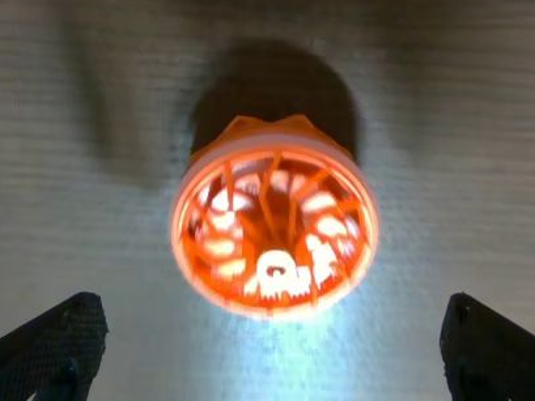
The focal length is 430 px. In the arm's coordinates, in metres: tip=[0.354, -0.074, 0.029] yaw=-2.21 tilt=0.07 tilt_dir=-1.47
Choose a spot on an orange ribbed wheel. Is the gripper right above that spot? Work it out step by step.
Orange ribbed wheel: at (276, 220)
Going straight down, the gripper lands at: (259, 283)
Error right in the image ≈ 0.004 m
Error up in the image ≈ 0.018 m
Image right, in the arm's axes = (cos(yaw), sin(yaw)) = (cos(-2.21), sin(-2.21)) = (-0.597, -0.803)
Image up, in the arm's axes = (-sin(yaw), cos(yaw)) = (0.803, -0.597)
Move = error right * image right + error up * image up = 0.004 * (-0.597, -0.803) + 0.018 * (0.803, -0.597) = (0.012, -0.014) m
Target = tip + move = (0.354, -0.074) + (0.012, -0.014) = (0.366, -0.088) m
Length of the move = sqrt(0.012^2 + (-0.014)^2) = 0.018 m
Lined up (within 0.02 m)? 0.018 < 0.02, so yes
